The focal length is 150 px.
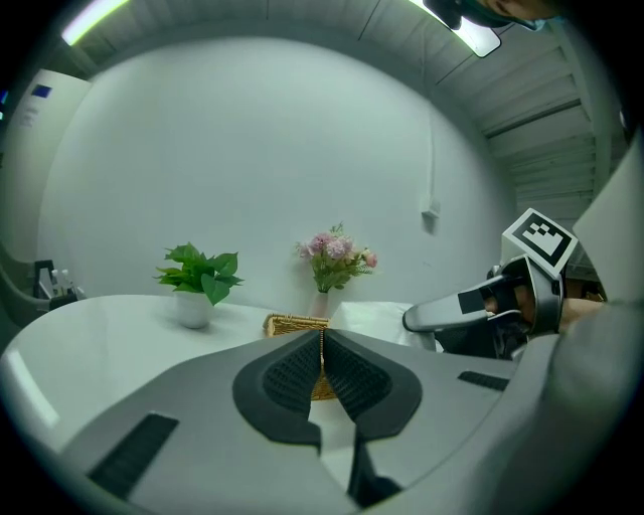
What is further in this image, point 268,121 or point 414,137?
point 414,137

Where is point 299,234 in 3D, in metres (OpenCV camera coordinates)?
(-0.079, -0.078, 0.532)

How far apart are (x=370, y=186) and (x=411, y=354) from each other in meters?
0.648

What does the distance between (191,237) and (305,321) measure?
0.483 metres

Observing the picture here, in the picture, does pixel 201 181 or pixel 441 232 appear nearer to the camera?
pixel 201 181

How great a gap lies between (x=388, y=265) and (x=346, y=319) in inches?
22.64

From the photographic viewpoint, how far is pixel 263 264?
0.509 m

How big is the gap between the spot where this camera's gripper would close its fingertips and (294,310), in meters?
0.474

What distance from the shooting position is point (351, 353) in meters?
0.075

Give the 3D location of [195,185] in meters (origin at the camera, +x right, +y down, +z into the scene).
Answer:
(-0.454, -0.258, 0.427)

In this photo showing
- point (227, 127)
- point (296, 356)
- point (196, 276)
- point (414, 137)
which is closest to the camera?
point (296, 356)

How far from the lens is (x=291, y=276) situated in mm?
537

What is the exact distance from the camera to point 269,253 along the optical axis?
1.678ft

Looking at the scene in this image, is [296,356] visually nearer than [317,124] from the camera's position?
Yes

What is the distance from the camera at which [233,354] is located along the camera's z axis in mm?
64

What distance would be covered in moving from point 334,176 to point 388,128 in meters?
0.446

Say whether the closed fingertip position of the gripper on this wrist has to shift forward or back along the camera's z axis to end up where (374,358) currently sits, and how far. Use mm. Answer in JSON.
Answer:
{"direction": "back", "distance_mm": 45}

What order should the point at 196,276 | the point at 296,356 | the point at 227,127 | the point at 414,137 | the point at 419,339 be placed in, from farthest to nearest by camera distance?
the point at 414,137 → the point at 227,127 → the point at 196,276 → the point at 419,339 → the point at 296,356

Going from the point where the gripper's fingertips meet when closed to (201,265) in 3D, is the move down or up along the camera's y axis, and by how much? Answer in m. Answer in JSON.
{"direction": "up", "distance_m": 0.036}

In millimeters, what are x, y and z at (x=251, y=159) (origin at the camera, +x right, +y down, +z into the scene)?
(-256, -354, 468)

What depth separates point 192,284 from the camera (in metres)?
0.263

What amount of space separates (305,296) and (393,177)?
2.128 ft

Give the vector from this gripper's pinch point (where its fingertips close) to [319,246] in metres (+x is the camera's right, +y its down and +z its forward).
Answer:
(-0.014, -0.080, 0.294)

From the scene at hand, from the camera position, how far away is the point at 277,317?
12.20 inches

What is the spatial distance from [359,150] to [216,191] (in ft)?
1.931

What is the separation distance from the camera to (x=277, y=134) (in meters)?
0.480

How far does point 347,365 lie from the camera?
0.076 m
